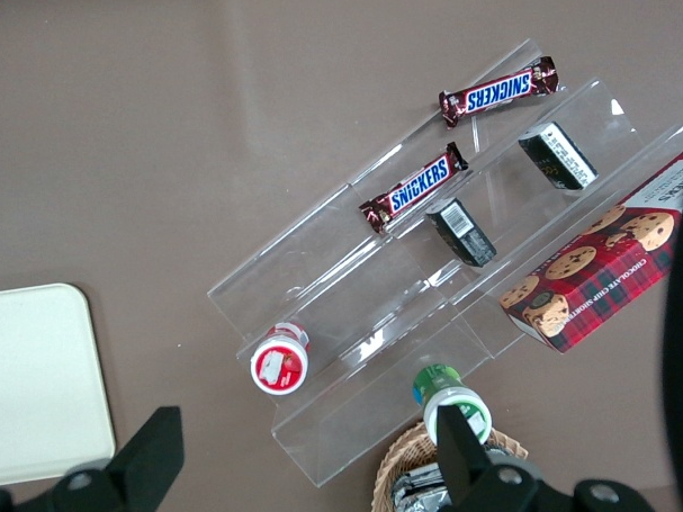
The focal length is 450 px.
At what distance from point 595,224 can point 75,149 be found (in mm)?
604

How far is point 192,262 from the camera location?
573 mm

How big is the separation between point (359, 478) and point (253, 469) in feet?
0.47

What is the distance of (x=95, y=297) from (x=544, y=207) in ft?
1.92

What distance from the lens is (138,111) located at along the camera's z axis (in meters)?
0.56

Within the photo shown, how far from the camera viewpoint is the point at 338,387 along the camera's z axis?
19.71 inches

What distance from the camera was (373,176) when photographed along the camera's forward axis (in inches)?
22.28

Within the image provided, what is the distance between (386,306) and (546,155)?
261 millimetres

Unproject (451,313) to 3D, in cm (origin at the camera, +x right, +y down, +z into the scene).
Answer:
(11.6, 6.0, 46.7)

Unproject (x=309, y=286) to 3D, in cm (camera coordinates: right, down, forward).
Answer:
(-4.0, 3.9, 57.4)

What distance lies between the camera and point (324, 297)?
57.8 centimetres

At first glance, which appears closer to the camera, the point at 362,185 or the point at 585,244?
the point at 585,244

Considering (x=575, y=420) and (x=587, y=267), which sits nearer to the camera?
(x=587, y=267)

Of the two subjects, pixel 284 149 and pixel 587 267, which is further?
pixel 284 149

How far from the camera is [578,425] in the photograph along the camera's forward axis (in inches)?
23.67

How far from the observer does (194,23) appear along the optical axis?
1.805 ft

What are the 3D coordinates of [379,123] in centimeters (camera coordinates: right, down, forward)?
(4.8, -16.8, 56.4)

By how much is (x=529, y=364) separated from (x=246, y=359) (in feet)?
1.20

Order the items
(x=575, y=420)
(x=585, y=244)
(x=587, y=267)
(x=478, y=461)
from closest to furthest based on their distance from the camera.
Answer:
(x=478, y=461)
(x=587, y=267)
(x=585, y=244)
(x=575, y=420)

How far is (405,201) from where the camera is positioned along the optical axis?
1.642 ft

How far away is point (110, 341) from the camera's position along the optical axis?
1.909 feet

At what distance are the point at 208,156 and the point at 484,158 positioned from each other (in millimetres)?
341

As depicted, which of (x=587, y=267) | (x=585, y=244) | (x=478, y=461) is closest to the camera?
(x=478, y=461)
